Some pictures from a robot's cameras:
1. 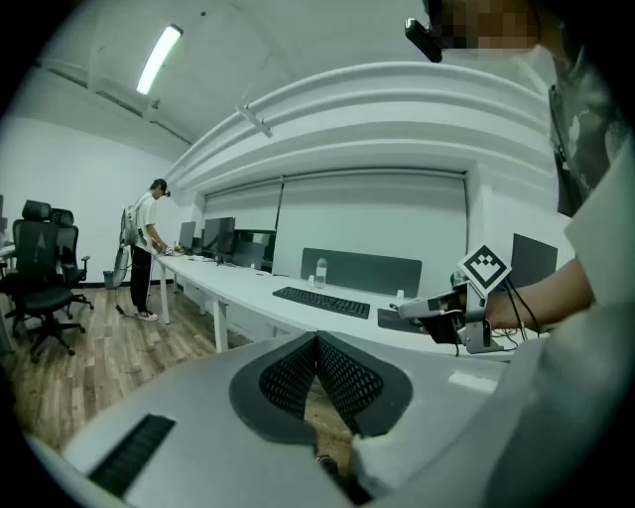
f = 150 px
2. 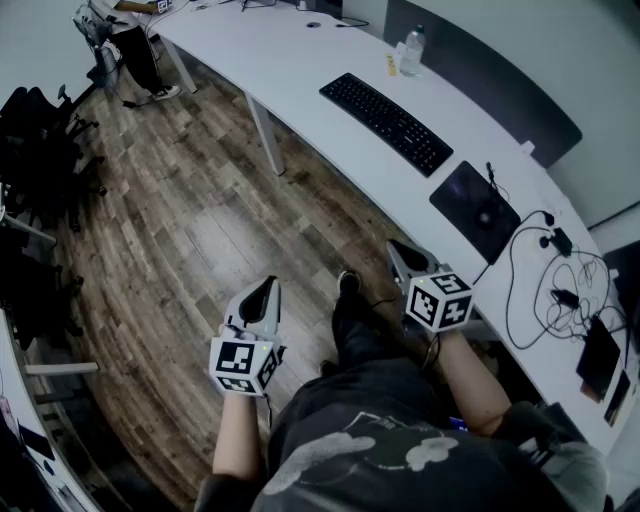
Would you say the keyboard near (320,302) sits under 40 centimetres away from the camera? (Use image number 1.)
Nope.
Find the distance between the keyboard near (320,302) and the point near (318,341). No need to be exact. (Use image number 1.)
Best guess: 56 centimetres.
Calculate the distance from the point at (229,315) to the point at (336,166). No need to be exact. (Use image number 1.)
Just about 197 centimetres.
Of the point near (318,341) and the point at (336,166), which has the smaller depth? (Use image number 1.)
The point near (318,341), by the look of it.
